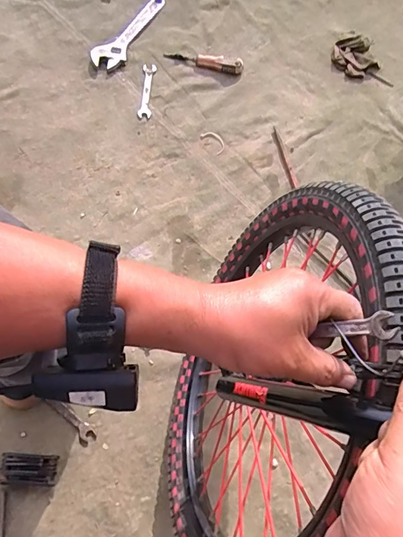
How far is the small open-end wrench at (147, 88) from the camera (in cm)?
96.9
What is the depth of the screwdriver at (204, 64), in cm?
100.0
